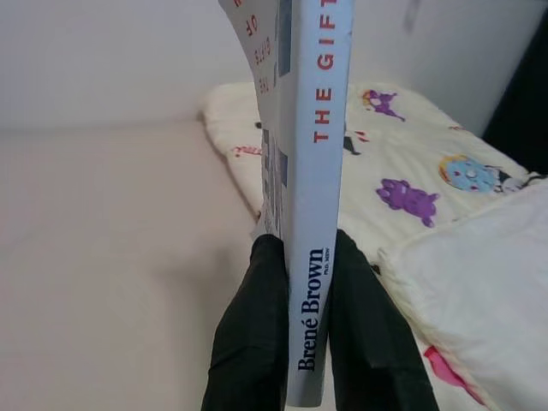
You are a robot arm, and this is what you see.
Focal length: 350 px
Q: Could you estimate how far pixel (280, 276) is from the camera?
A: The camera is 7.5 cm from pixel (280, 276).
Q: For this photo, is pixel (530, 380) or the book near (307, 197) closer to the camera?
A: Going with the book near (307, 197).
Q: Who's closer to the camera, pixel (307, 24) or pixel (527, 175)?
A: I'd say pixel (307, 24).
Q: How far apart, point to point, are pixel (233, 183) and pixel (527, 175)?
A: It's about 61.5 cm.
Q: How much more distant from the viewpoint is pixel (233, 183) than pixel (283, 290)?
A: Approximately 57.9 cm.
